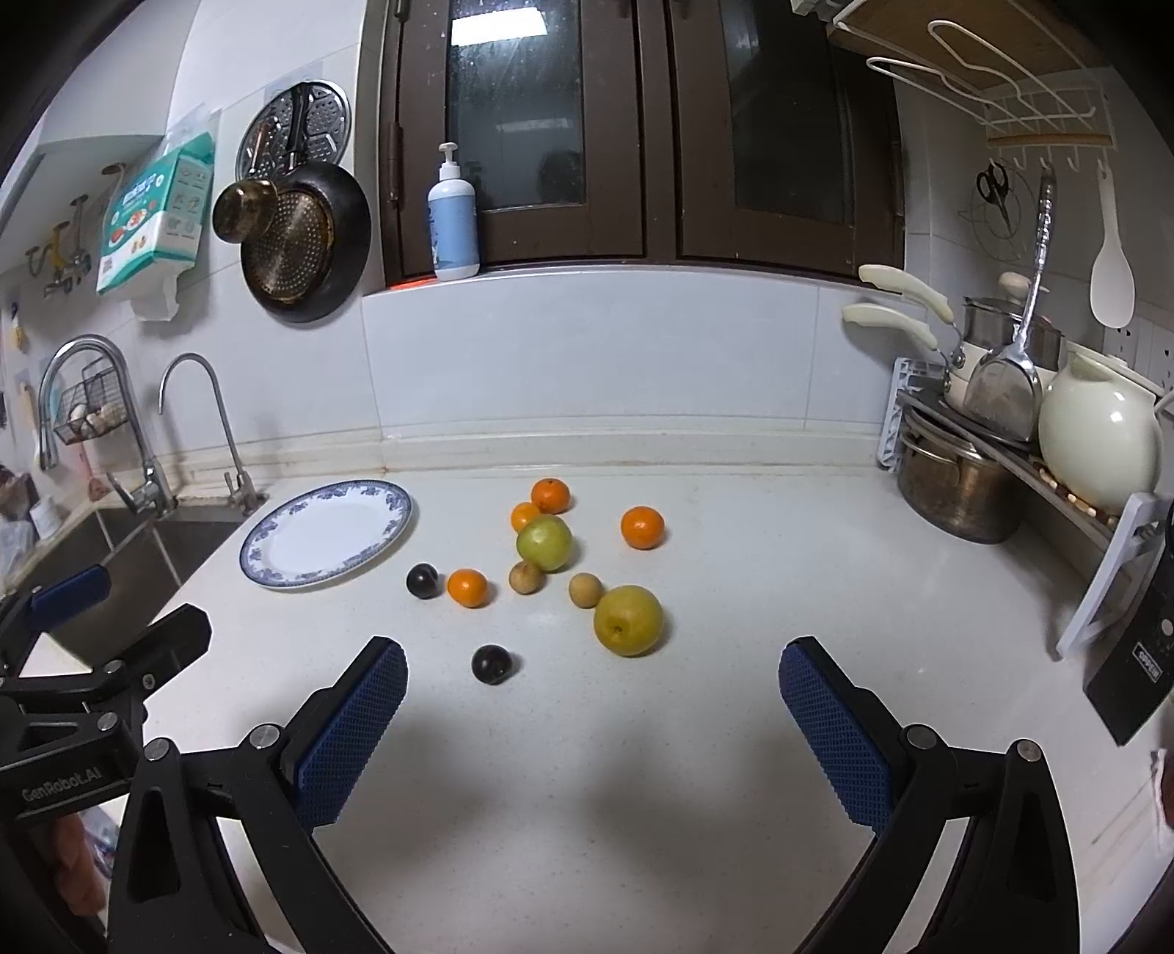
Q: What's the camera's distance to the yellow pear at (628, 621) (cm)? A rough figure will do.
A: Somewhere near 29 centimeters.
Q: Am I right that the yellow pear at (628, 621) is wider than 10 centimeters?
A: No
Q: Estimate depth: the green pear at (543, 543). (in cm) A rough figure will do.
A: The depth is 37 centimeters.
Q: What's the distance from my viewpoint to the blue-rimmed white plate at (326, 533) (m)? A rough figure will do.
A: Its depth is about 0.45 meters.
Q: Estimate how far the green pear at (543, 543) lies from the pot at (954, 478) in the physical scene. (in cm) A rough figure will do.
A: Looks like 45 centimeters.
